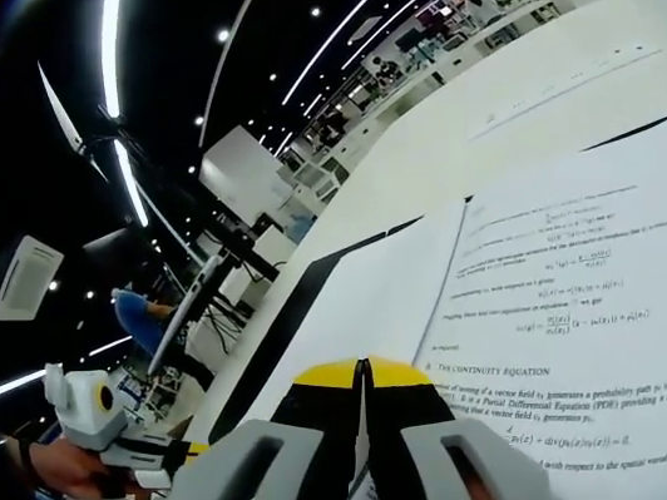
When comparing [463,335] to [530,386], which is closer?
[530,386]

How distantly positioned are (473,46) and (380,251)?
2.092m

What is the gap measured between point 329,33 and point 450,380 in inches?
216.37

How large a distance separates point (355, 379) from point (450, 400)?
1.60 inches

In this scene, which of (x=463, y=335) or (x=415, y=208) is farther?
(x=415, y=208)

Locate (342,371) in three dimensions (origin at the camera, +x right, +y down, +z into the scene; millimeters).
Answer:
(3, 46, 93)

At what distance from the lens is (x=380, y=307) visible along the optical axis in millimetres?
180

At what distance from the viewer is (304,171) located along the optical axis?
3.207 meters

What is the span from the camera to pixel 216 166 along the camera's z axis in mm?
4151

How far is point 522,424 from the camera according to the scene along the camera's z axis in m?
0.056

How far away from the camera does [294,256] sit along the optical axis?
586 mm

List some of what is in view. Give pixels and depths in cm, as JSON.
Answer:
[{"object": "printed page", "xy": [573, 316], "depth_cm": 6.4}]

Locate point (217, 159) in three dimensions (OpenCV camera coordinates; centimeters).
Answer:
(-208.3, -157.4, 420.0)

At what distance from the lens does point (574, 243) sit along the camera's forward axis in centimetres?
8.0

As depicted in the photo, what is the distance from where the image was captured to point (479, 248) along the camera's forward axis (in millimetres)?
134

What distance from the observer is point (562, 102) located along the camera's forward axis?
0.484ft

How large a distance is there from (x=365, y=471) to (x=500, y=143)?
0.898ft

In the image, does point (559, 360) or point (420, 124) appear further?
point (420, 124)
